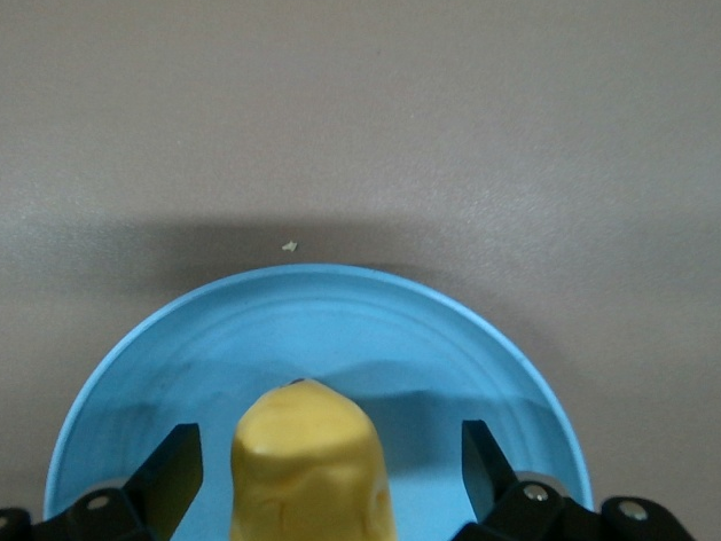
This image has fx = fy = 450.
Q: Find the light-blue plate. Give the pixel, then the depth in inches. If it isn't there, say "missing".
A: x=336, y=321, 6.7 inches
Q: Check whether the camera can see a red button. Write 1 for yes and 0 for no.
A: 0
